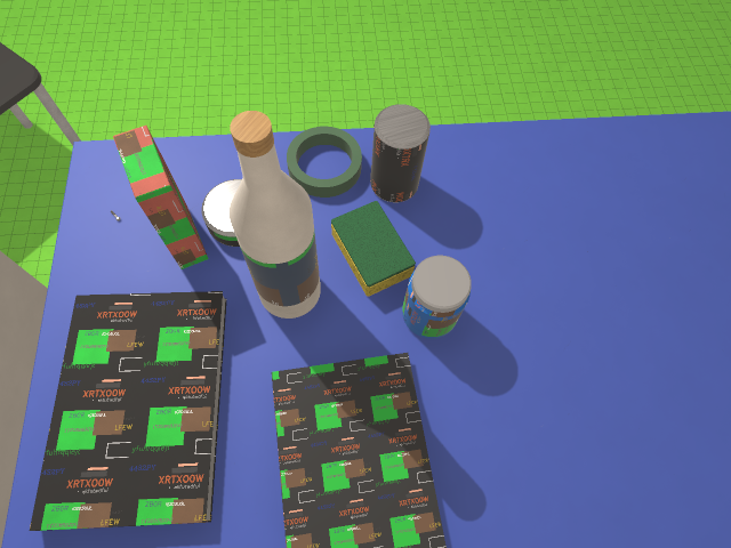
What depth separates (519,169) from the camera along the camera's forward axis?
0.752 m

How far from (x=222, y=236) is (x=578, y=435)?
479 mm

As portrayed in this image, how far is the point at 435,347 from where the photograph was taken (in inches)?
25.11

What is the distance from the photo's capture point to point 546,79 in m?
2.003

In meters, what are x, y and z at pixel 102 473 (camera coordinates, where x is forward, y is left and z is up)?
(0.544, 0.268, -0.203)

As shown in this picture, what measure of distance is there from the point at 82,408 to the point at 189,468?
0.443ft

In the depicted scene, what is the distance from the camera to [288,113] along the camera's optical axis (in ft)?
6.213

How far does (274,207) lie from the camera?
1.487 ft

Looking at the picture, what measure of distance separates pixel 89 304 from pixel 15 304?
1.888 feet

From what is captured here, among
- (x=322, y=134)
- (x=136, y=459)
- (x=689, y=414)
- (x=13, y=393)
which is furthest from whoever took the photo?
(x=13, y=393)

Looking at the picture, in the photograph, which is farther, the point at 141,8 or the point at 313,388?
the point at 141,8

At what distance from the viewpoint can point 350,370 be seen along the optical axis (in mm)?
607

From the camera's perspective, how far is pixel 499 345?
25.26 inches

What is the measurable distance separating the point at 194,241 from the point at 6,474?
72.2cm

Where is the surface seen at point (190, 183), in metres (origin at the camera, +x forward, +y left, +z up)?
(0.725, 0.238, 0.123)

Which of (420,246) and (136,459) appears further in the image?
(420,246)

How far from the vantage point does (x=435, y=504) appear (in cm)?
55.0
